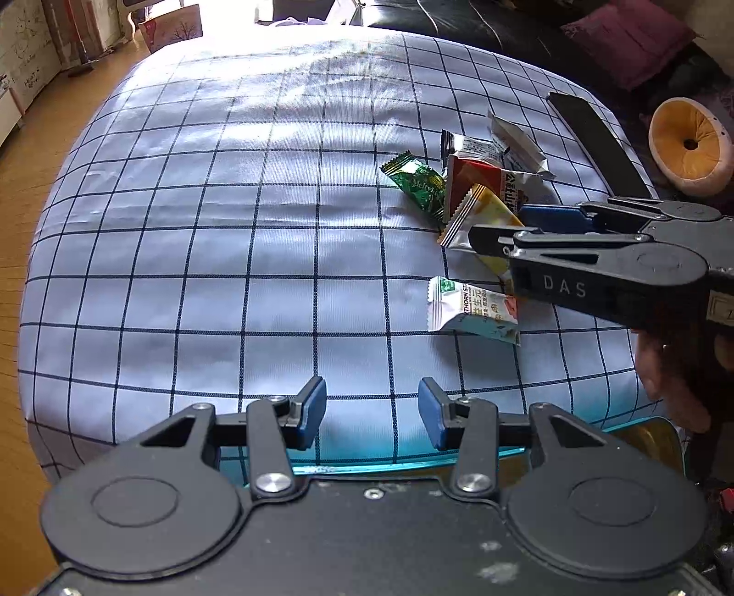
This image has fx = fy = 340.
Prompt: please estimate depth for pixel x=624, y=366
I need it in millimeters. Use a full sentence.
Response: The distance between the lens and pixel x=624, y=366 is 218 mm.

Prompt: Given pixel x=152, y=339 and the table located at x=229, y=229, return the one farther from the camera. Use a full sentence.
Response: When pixel x=152, y=339 and the table located at x=229, y=229 are compared by camera distance, the farther is the table located at x=229, y=229.

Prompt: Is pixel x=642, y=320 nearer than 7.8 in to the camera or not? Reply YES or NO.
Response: YES.

